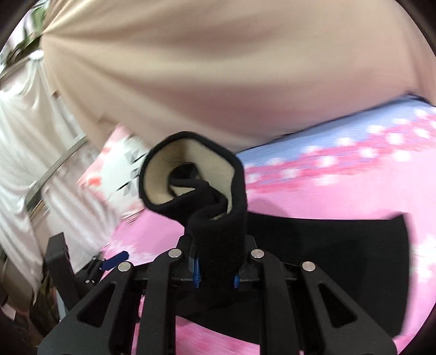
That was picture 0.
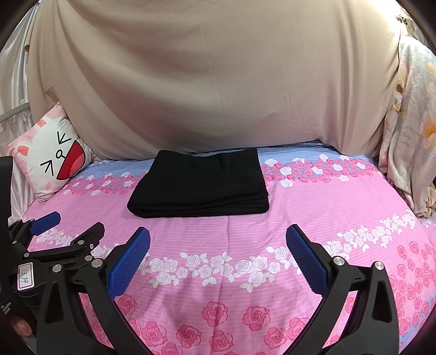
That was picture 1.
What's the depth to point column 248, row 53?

Roughly 31.3 cm

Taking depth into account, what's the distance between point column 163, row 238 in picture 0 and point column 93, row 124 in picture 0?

Roughly 67.3 cm

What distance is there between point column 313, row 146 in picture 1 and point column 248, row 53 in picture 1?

Roughly 39.9 cm

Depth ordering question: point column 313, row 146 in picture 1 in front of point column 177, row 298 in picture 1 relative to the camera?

No

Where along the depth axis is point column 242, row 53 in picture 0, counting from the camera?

Roughly 27.4 cm

